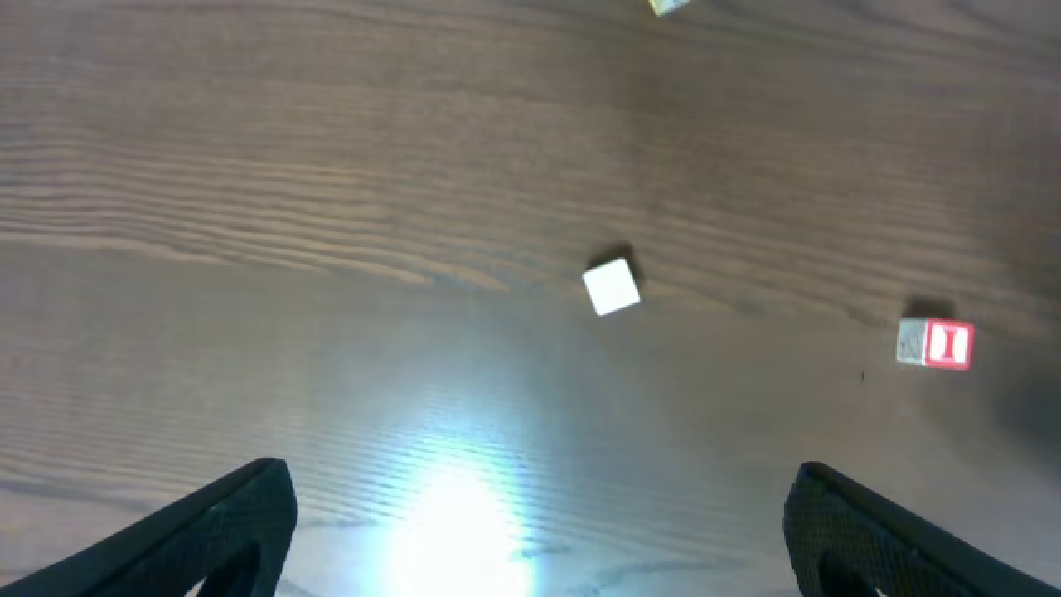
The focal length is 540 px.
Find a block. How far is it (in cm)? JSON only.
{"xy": [934, 345], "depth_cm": 35.0}
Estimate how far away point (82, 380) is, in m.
0.411
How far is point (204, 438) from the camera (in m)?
0.405
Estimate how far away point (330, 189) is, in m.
0.405
